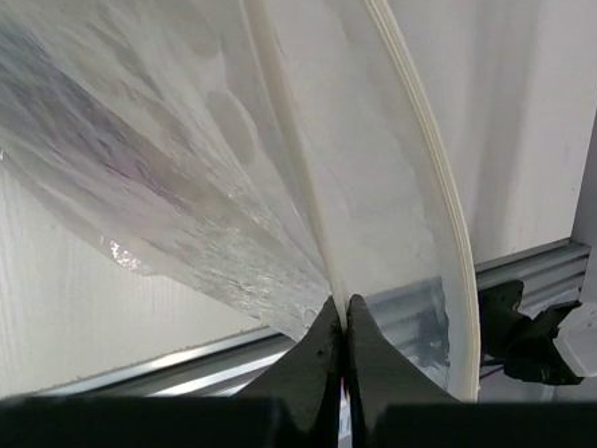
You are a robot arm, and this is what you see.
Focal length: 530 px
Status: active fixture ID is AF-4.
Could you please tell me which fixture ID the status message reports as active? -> The active fixture ID is AF-4.
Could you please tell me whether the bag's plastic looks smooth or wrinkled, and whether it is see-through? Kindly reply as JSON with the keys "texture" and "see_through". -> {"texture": "wrinkled", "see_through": true}
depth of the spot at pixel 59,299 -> Roughly 33.2cm.
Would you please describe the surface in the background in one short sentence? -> It is a pale, whitish surface with a metallic rail along its edge.
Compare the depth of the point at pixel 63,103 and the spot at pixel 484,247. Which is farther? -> That's the spot at pixel 484,247.
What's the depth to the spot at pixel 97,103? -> Somewhere near 31.9cm.
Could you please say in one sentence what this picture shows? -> A dark gripper is pinching the edge of a clear plastic zip bag above a pale surface bordered by a metallic rail.
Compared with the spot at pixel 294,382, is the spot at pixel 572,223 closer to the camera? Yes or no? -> no
